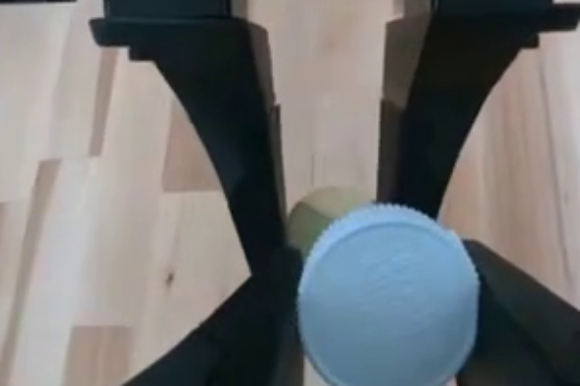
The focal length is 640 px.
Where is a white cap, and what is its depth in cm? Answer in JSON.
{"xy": [386, 287], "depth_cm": 8.5}
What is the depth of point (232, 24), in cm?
11.6
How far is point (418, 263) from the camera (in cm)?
8.6
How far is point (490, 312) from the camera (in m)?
0.081
